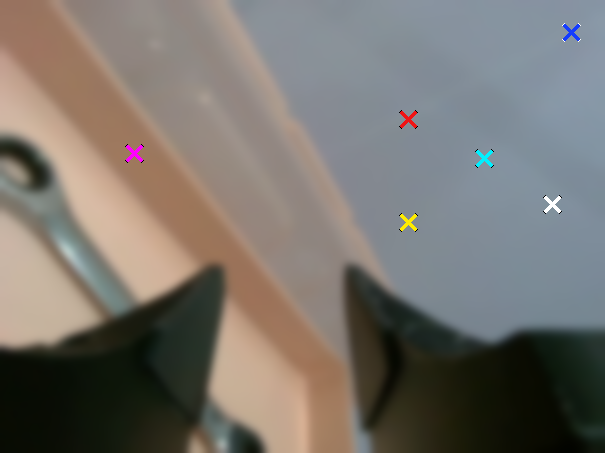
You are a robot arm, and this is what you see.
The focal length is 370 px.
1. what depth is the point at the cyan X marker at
55.0 cm.
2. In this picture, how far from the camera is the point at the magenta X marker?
23.8 cm.
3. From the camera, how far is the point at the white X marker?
55.1 cm.
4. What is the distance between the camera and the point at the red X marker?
55.2 cm.
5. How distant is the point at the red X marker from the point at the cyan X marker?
12.7 cm.
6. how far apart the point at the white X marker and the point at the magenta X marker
58.1 cm.
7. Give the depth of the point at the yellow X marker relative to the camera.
60.5 cm.
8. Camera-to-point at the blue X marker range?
48.2 cm.
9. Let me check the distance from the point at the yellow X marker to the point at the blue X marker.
32.7 cm.
